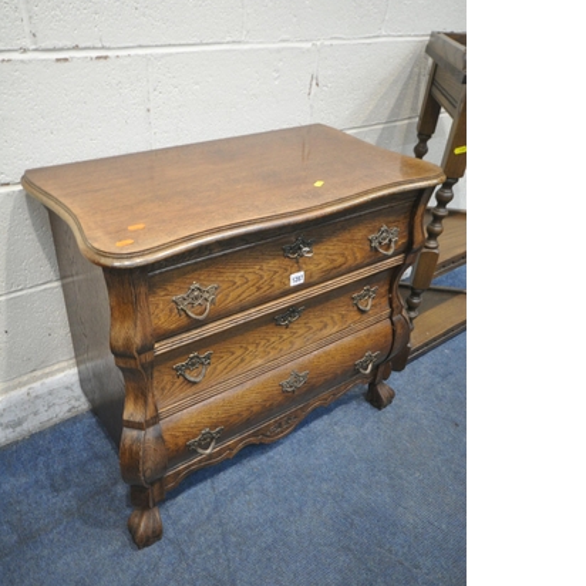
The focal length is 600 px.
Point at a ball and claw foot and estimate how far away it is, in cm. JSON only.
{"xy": [145, 526], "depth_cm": 133.9}
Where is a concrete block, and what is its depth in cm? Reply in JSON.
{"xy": [229, 93], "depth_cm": 153.8}
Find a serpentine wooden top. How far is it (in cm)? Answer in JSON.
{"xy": [216, 189], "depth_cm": 120.1}
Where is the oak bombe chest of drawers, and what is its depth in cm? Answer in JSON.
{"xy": [242, 288], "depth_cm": 117.7}
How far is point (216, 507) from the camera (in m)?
1.448
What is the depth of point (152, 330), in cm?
109.6
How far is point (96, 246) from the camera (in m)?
0.999
